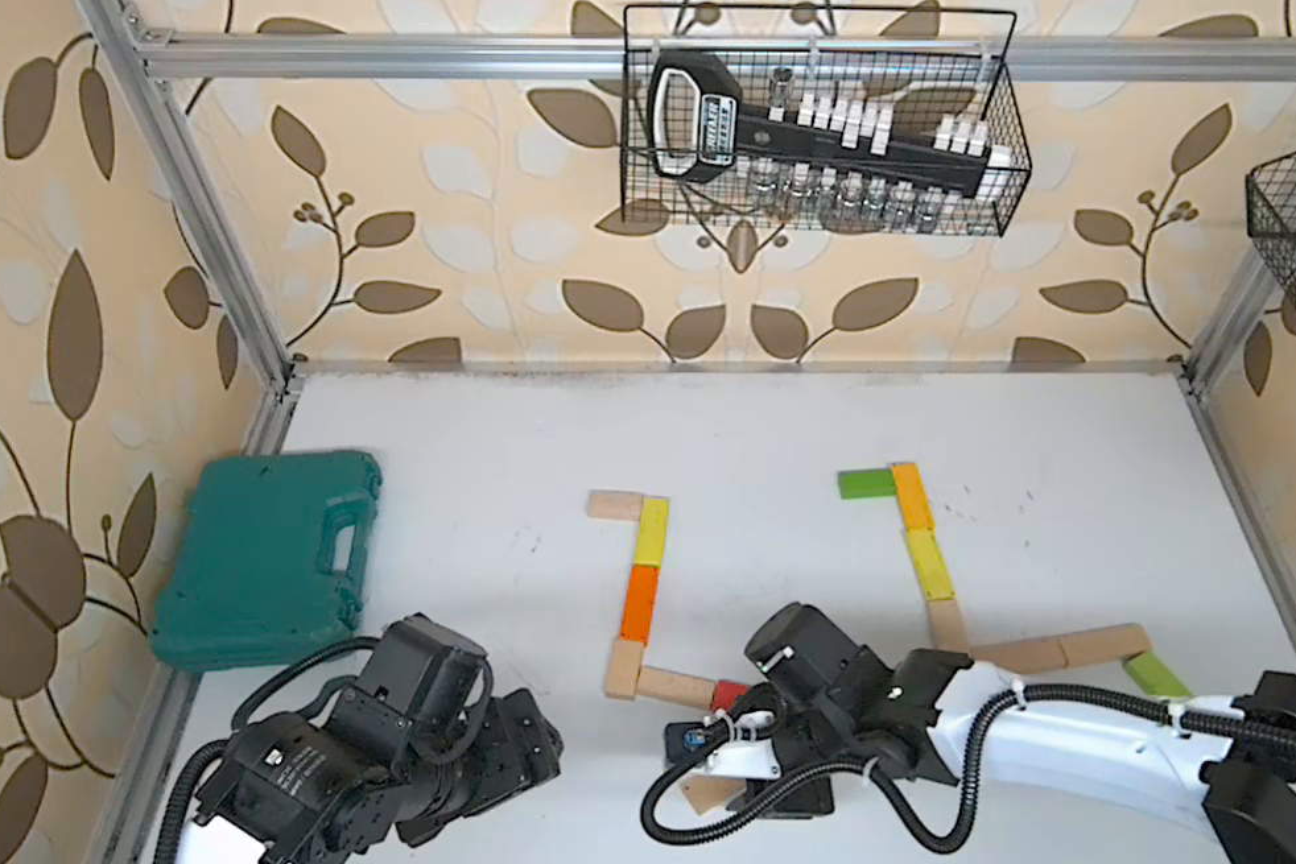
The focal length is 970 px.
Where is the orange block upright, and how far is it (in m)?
(636, 616), 1.006 m
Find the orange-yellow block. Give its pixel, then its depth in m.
(909, 483), 1.101 m
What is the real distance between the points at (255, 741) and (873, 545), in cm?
70.4
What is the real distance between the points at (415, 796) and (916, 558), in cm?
62.5
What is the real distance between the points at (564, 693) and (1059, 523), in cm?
57.4
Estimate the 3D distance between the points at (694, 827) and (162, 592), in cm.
64.5
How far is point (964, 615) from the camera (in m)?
1.003
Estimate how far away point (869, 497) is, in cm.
110.3
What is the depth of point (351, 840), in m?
0.508
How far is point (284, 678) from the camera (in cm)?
70.1
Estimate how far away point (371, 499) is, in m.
1.066
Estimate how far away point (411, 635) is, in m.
0.564
